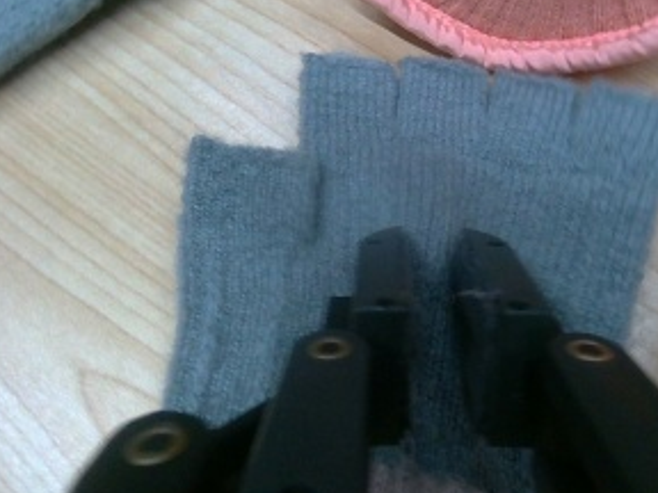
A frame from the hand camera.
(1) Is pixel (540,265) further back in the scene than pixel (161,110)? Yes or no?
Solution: No.
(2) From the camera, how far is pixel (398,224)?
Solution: 10.0 cm.
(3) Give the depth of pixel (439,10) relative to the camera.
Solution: 13.1 cm.
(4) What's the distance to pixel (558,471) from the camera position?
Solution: 6.0 cm.
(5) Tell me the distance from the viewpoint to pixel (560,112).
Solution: 10.5 cm.
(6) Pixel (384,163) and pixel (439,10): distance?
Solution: 5.5 cm.
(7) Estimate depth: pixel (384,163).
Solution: 10.6 cm.
